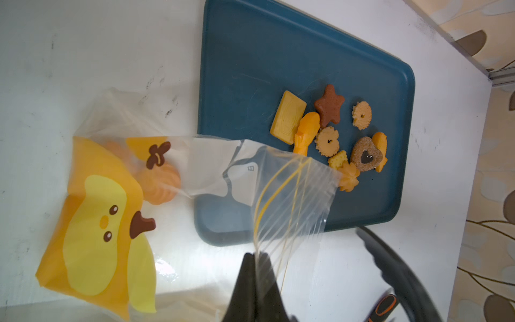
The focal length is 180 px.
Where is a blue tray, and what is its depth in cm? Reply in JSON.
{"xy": [270, 50], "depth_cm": 21.8}
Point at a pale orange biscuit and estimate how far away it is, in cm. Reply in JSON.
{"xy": [362, 111], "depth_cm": 27.6}
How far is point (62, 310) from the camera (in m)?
0.163
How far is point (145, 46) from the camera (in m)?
0.170
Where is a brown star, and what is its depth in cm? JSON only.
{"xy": [328, 105], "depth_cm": 23.8}
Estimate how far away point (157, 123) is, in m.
0.180
